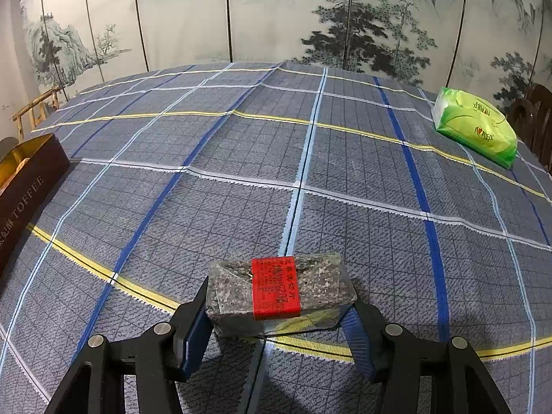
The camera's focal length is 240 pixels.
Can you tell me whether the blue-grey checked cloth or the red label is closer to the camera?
Going with the red label.
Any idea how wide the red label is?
Maybe 0.7 inches.
